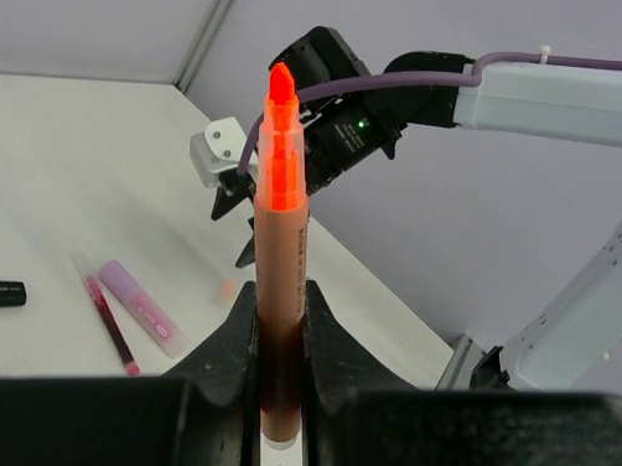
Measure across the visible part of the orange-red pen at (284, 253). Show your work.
Real span ≈ 1.1 cm
Opposite edges: (255, 252), (304, 254)
Span in the image = sqrt((304 - 255)^2 + (254 - 252)^2) = 49 px
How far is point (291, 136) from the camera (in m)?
0.093
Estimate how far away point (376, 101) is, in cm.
41.8
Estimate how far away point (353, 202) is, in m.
0.886
